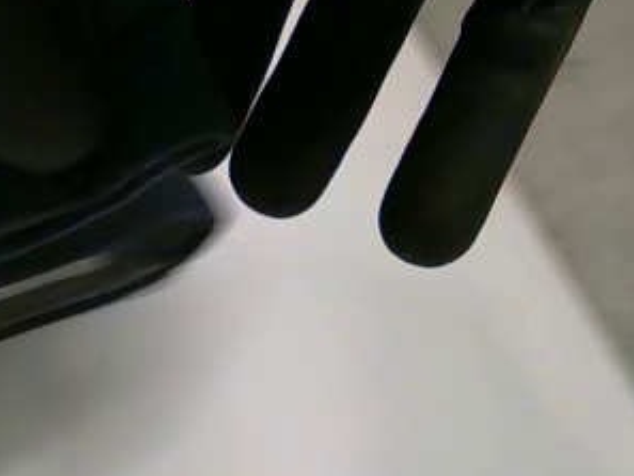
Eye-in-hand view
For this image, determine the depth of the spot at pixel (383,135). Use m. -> ~0.489 m.
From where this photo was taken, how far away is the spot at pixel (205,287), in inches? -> ~11.4 in.
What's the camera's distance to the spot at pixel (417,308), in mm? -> ~411 mm.
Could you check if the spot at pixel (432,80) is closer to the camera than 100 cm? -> Yep.
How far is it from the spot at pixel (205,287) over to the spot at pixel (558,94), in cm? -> ~41.1 cm.
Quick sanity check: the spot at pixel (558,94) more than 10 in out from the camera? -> Yep.
